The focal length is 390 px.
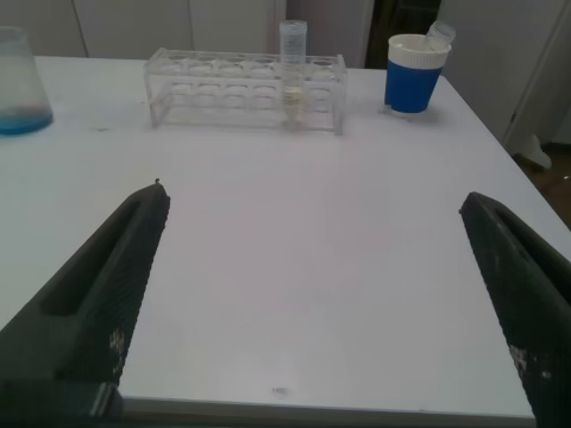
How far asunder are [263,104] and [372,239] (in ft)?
0.83

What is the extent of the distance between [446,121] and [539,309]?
49.2cm

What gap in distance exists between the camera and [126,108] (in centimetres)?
52.0

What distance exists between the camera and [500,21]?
4.534ft

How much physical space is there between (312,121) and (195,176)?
0.18 m

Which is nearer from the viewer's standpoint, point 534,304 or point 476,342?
point 534,304

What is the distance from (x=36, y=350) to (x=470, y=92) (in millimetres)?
1762

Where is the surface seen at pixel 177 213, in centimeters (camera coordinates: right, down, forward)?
(-9.9, 0.0, 35.6)

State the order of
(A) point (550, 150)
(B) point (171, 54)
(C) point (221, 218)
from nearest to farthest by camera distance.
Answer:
(C) point (221, 218), (B) point (171, 54), (A) point (550, 150)

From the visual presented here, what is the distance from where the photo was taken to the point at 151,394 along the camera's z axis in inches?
8.86

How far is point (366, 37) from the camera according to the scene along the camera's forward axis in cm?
118.4

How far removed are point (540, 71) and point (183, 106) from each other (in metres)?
1.44

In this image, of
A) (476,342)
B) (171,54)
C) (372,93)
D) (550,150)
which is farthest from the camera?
(550,150)

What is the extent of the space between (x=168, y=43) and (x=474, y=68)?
115.1 cm

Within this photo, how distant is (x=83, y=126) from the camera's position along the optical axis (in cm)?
47.8

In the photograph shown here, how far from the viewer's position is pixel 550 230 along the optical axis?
355 mm

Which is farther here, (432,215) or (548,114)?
(548,114)

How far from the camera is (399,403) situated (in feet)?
0.74

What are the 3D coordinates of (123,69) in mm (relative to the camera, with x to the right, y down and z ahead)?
(-265, -236, 627)

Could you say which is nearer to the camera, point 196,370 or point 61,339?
point 61,339

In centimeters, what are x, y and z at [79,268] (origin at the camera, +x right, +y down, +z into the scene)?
(-4.5, 1.2, 8.4)

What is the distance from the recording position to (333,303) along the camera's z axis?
283 millimetres

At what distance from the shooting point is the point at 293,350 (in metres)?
0.25
